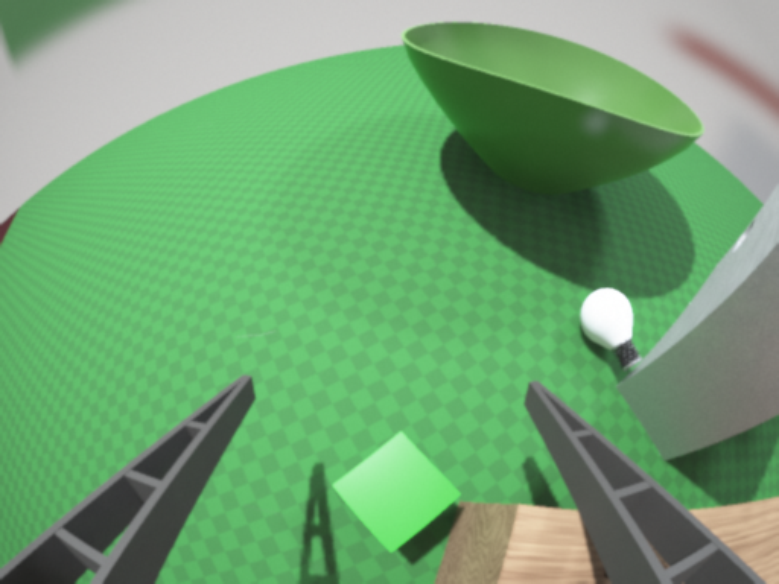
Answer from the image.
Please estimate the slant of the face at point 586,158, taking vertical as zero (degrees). about 32 degrees
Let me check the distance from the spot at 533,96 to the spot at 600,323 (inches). about 5 in
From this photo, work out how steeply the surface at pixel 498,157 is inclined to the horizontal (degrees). about 50 degrees
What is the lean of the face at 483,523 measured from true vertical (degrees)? about 0 degrees
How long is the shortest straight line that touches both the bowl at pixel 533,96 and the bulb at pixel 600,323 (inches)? about 3 in
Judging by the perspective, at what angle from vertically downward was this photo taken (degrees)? about 35 degrees
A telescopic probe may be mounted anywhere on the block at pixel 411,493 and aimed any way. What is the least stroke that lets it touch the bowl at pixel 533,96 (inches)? about 6 in
